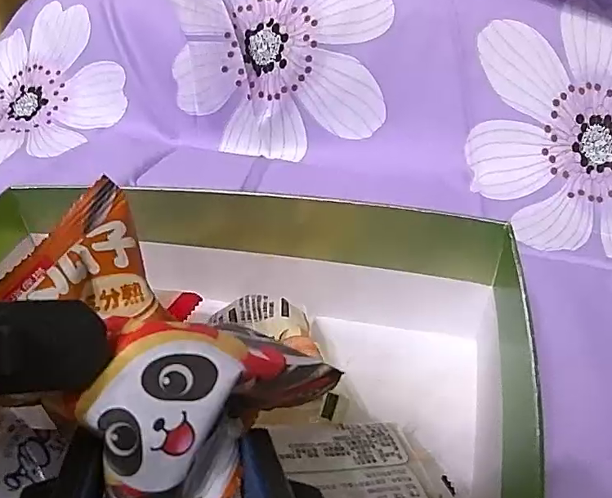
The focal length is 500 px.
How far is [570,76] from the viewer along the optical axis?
1.188 ft

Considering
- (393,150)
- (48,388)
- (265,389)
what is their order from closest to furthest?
1. (48,388)
2. (265,389)
3. (393,150)

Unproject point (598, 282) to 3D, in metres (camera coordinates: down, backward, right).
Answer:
(0.014, -0.290, 0.195)

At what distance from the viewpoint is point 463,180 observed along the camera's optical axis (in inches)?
15.83

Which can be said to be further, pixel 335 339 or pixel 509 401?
pixel 335 339

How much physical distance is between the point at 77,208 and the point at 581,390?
24.1cm

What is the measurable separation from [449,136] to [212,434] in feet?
1.193

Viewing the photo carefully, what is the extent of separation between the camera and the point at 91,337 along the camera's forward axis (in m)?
0.095

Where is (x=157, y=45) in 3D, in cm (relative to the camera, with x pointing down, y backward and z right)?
(-20.9, -46.2, -13.7)

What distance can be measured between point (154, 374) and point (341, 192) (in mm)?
307

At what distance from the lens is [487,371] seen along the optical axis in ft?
0.696

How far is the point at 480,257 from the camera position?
0.730ft

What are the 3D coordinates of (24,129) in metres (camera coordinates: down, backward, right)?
(-0.144, -0.486, -0.304)

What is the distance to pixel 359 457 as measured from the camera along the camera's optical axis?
167mm

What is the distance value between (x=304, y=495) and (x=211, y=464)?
0.082ft

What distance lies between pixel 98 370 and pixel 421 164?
36.6 cm

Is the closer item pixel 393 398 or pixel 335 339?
pixel 393 398

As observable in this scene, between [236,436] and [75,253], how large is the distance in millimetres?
64

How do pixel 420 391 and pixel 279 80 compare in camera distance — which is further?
pixel 279 80

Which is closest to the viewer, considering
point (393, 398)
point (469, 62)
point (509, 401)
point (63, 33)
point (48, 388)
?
point (48, 388)

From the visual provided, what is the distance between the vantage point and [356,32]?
409 mm

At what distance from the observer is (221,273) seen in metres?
0.261

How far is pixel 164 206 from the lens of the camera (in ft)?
0.800
